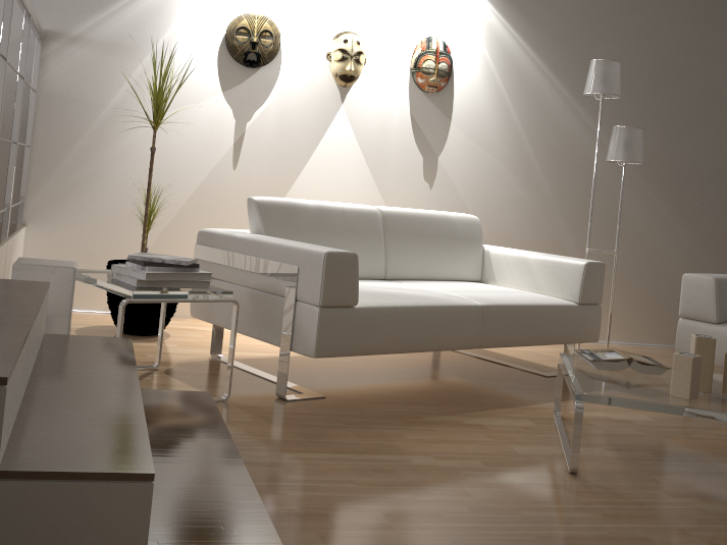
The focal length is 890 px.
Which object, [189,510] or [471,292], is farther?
[471,292]

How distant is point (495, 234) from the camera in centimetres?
548

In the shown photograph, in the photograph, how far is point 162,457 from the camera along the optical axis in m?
2.10

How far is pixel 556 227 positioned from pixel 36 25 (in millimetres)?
3254

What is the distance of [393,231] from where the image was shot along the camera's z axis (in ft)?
14.2

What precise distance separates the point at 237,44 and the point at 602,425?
9.12ft

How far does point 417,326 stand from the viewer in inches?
141

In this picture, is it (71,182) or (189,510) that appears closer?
(189,510)

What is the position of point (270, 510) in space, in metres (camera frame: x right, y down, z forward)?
(-0.23, 0.58, 2.27)

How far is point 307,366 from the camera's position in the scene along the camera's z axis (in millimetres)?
4061

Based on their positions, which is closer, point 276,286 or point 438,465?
point 438,465

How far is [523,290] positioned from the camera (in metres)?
4.45

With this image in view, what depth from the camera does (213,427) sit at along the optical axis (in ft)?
7.84

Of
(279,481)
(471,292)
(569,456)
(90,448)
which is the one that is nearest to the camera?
(90,448)

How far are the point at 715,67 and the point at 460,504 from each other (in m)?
4.34

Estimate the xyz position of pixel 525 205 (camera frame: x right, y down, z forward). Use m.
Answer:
(0.99, -0.42, 5.52)

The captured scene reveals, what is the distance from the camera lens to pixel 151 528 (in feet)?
5.56

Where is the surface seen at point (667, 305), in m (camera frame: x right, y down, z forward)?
(1.94, 0.20, 5.87)

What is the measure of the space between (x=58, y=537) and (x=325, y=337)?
1825 mm

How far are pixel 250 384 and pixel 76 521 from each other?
6.82 feet

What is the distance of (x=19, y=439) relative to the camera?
1.63 m

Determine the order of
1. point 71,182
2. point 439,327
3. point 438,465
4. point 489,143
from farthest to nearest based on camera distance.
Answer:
point 489,143 > point 71,182 > point 439,327 > point 438,465

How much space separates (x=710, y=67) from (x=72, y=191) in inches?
160
